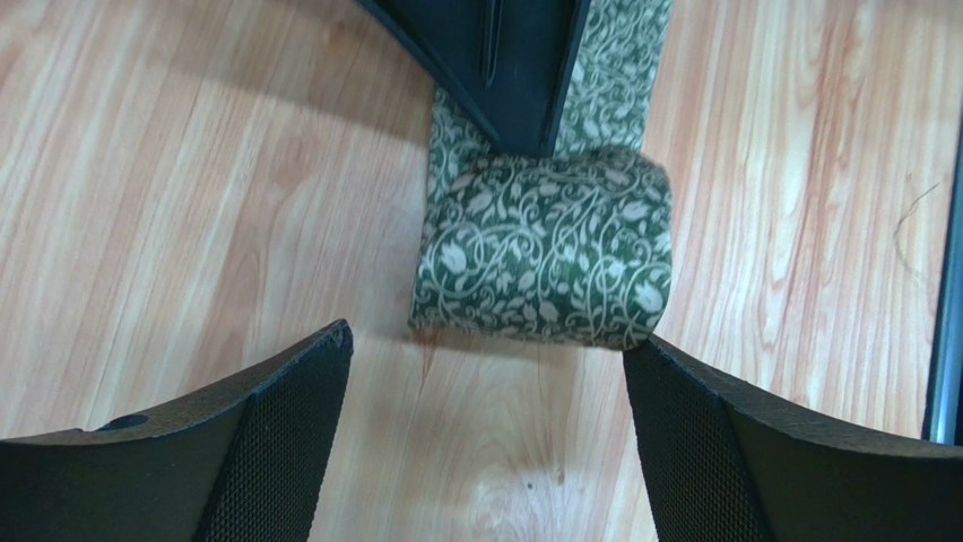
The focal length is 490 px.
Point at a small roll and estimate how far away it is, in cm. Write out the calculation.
Pixel: (546, 264)
Edges: (424, 227), (670, 254)
Apparent span = √((670 - 424)² + (254 - 227)²) = 247 px
Actual span ≈ 6.2 cm
Depth = focal length × actual span / apparent span = 490 × 6.2 / 247 = 12.3 cm
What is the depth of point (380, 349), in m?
0.165
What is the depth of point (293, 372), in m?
0.106
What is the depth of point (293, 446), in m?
0.106
